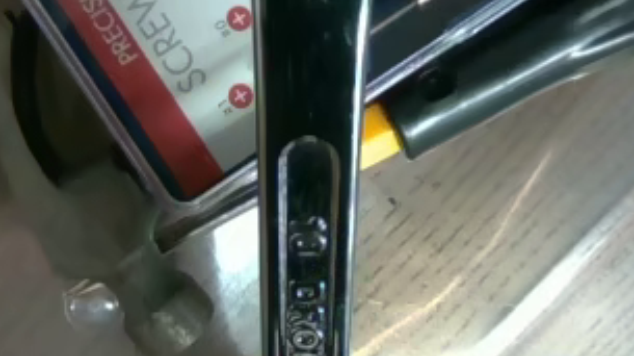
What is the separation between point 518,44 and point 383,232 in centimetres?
5.1

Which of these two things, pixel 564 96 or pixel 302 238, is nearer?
pixel 302 238

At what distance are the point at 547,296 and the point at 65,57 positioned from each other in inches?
4.82

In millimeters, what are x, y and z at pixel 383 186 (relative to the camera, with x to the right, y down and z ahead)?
(15, 2, 149)

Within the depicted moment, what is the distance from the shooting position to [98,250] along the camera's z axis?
0.123 m

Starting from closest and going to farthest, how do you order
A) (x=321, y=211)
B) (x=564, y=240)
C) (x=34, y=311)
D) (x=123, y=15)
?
(x=321, y=211)
(x=123, y=15)
(x=34, y=311)
(x=564, y=240)

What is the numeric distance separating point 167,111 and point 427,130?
0.047 metres

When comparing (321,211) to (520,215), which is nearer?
(321,211)

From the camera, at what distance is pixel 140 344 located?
0.447 ft

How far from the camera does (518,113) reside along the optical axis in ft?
0.497

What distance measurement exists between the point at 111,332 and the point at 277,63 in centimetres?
10.4

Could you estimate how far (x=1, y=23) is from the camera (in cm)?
12.4

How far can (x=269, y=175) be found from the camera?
2.59 inches

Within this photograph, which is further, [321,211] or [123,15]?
[123,15]

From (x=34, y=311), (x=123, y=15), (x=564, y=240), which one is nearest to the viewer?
(x=123, y=15)

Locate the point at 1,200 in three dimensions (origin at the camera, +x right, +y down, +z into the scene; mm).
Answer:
(-63, 5, 134)

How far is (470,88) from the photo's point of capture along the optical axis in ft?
0.414

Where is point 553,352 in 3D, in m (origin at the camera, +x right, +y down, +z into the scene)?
(0.060, 0.044, 0.170)

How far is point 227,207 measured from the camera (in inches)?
4.91

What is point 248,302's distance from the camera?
14.9 cm

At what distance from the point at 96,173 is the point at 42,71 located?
0.022 m

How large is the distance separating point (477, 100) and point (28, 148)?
3.18 inches

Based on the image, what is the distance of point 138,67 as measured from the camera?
114 mm
